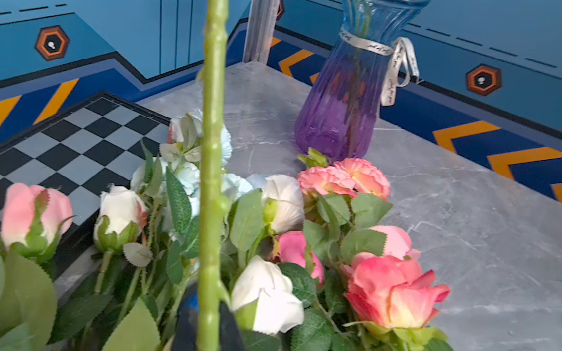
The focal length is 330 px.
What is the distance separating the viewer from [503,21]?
1.781 feet

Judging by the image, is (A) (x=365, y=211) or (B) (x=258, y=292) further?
(A) (x=365, y=211)

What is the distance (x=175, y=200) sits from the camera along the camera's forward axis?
0.273m

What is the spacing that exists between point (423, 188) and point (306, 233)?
0.247 metres

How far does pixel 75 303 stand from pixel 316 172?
9.97 inches

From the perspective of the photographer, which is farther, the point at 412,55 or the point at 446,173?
the point at 446,173

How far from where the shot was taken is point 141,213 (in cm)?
30.7

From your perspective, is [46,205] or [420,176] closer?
[46,205]

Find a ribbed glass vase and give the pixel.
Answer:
(355, 75)

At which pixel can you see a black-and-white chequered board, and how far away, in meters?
[83, 147], 0.356 meters

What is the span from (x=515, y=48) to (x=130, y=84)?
0.589m

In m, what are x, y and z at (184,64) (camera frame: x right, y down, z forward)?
(-0.187, -0.203, 0.611)

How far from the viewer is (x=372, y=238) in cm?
32.6

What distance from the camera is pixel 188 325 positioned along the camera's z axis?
0.078 meters

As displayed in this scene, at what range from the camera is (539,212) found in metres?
0.546

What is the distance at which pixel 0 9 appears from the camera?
309 mm

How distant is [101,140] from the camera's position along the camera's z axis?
37.3cm

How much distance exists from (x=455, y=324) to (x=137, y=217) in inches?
12.39

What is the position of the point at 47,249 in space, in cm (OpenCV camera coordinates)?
(-17.7, 5.4, 23.0)
